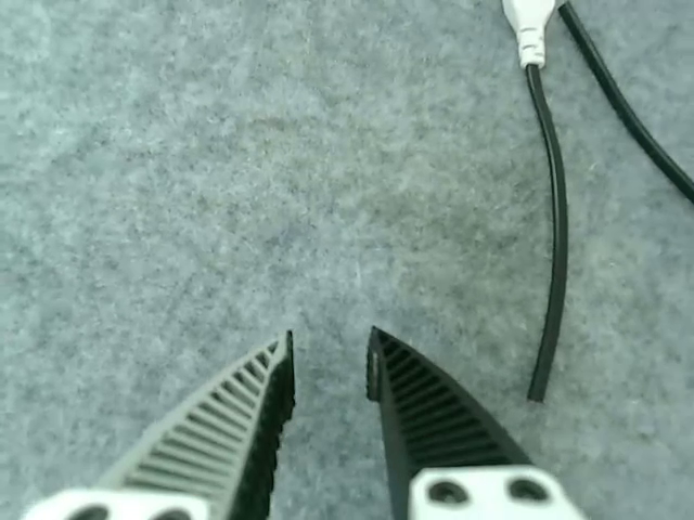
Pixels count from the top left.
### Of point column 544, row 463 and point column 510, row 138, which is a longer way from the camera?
Point column 510, row 138

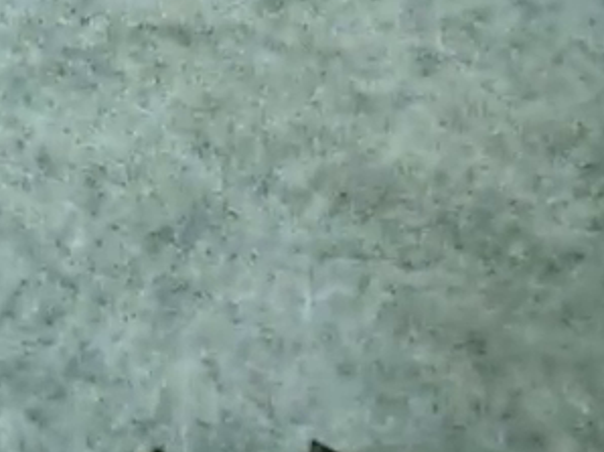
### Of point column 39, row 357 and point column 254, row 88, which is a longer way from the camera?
Point column 254, row 88

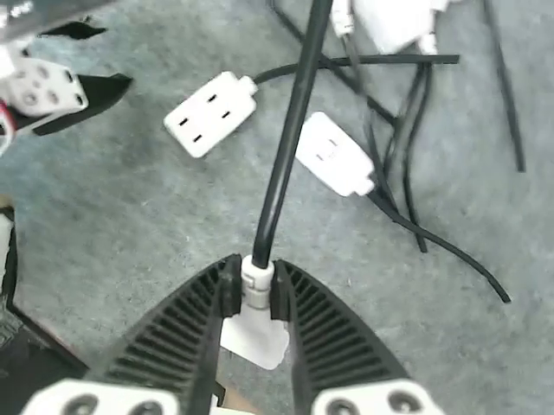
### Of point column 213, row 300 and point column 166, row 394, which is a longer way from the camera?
Point column 213, row 300

